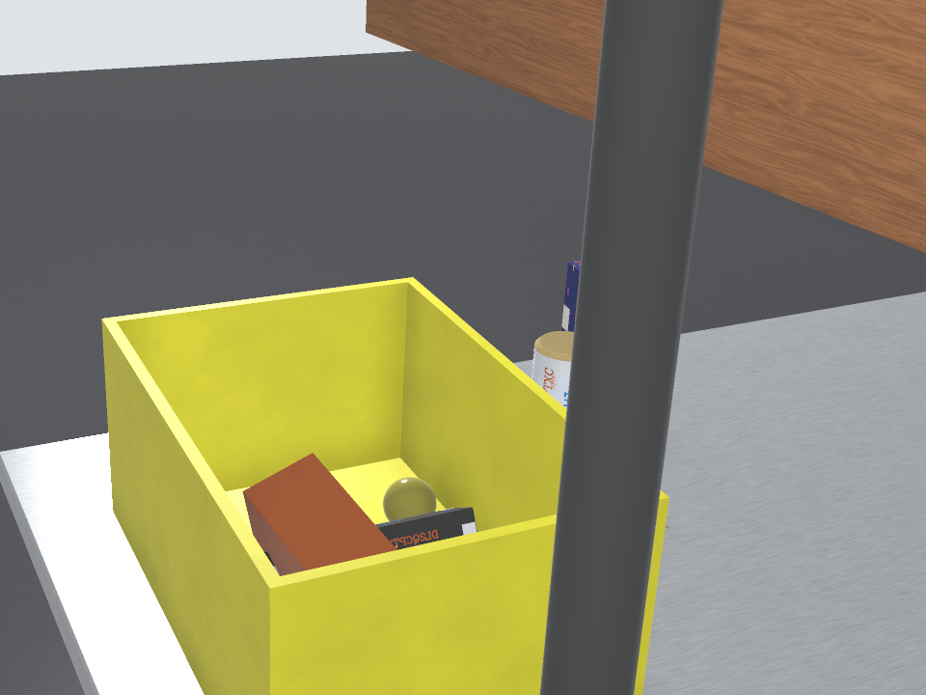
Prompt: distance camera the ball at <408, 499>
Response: 1.10 m

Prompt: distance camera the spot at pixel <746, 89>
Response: 4.51 m

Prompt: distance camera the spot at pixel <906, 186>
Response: 4.08 m

